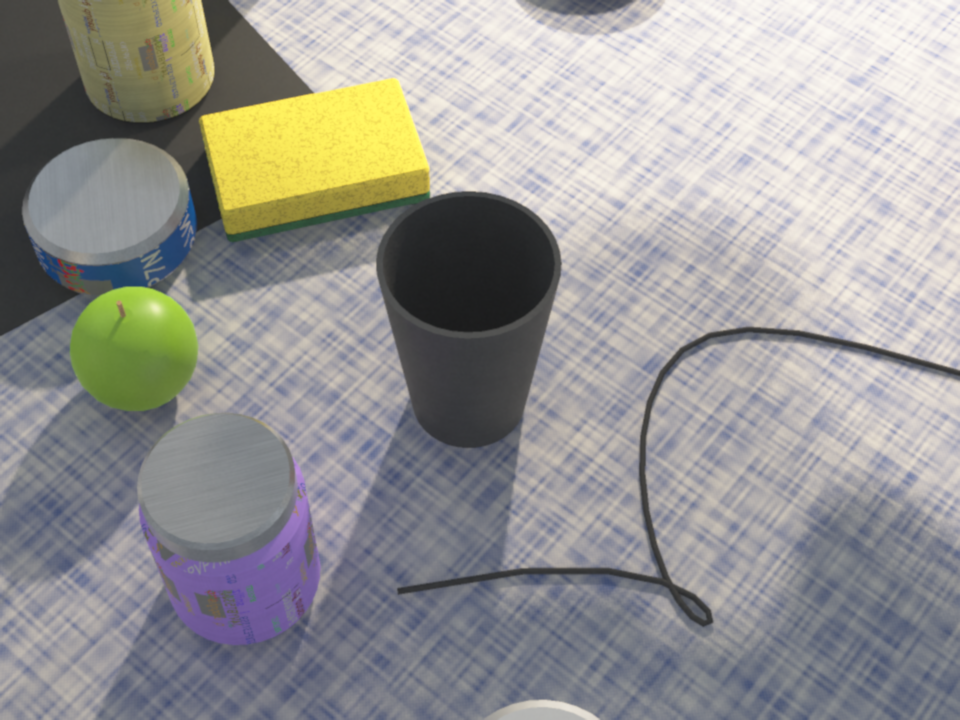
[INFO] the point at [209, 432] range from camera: 596 millimeters.
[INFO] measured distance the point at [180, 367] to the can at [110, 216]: 102 millimeters.
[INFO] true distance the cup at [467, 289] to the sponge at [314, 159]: 134 millimeters.
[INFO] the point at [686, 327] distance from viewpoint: 744 millimeters.
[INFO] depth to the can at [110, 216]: 737 millimeters.
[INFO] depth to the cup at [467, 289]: 694 millimeters.
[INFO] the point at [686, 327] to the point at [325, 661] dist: 252 millimeters.
